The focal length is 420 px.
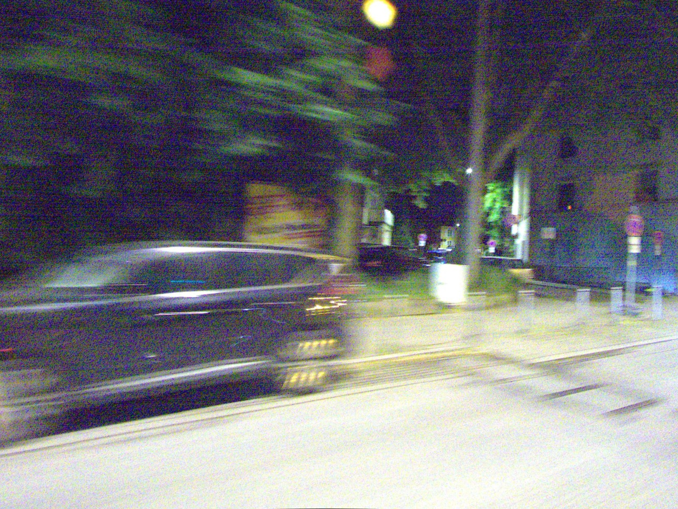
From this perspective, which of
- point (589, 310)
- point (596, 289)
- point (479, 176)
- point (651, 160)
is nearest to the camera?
point (589, 310)

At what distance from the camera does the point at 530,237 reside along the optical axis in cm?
2721

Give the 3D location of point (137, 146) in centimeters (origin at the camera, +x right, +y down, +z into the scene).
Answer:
(-391, -201, 804)

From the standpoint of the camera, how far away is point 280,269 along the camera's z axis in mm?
4809

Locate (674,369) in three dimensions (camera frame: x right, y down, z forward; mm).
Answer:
(4978, 1638, 6294)

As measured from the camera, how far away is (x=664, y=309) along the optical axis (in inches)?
528

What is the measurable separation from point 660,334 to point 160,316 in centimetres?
1018

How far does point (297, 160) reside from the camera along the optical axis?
10138 millimetres

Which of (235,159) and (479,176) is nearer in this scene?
(235,159)

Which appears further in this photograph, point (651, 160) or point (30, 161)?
point (651, 160)

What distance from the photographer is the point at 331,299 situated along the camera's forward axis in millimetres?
4957

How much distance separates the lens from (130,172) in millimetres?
8869

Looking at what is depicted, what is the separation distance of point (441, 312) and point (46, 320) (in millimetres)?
9435

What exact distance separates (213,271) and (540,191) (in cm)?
2679

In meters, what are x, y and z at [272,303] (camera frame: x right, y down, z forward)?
(-0.72, 0.50, 4.43)

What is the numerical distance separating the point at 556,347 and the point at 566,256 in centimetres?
2049

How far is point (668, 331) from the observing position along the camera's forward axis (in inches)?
374

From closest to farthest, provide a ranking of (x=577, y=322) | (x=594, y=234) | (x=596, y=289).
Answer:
(x=577, y=322)
(x=596, y=289)
(x=594, y=234)

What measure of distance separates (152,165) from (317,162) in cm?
363

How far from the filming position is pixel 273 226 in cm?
1815

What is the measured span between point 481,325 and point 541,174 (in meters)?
20.8

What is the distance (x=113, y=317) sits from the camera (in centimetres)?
366

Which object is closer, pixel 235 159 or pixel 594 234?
pixel 235 159
